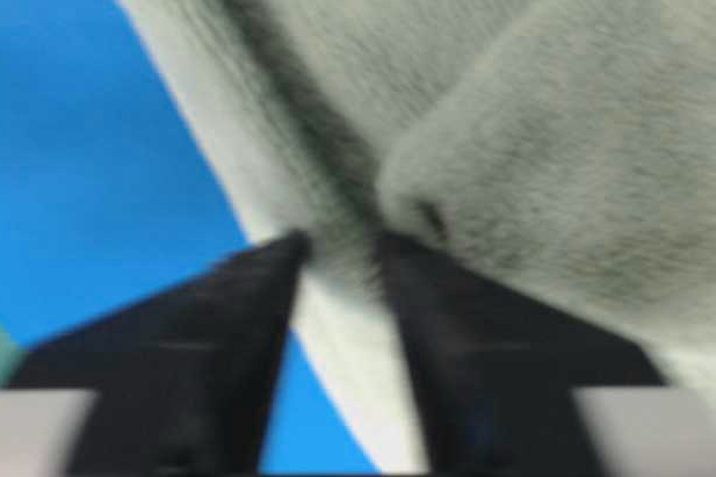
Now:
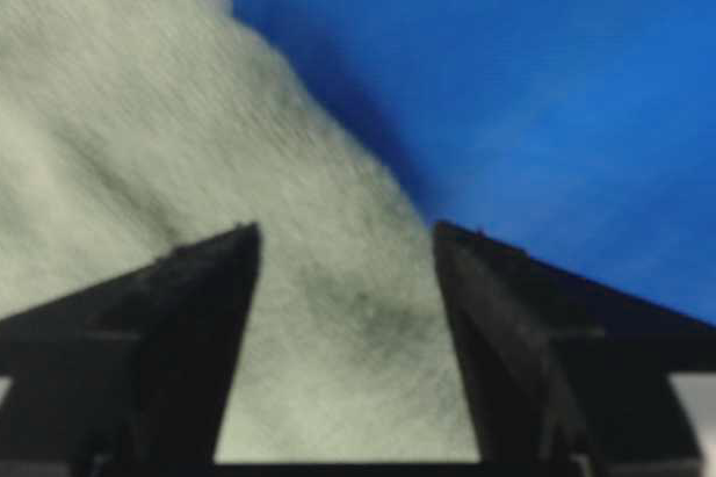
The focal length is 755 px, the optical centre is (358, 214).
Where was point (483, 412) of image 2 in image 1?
on the gripper
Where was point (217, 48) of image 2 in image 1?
out of view
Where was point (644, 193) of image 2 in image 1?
out of view
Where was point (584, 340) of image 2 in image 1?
on the gripper
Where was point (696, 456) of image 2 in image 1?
on the gripper
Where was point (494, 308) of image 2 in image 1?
on the gripper
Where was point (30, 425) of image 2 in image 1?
on the gripper
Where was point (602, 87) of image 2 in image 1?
out of view
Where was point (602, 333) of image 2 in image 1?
on the gripper
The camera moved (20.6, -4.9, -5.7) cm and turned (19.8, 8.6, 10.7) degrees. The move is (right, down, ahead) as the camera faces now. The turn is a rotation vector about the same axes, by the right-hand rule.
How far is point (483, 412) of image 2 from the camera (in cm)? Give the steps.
Same point in image 1: it moves with the camera, so can't triangulate
Depth by eye ~ 12.2 cm
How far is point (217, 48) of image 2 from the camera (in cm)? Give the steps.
Same point in image 1: out of view, so can't triangulate
Depth by eye ~ 19.7 cm
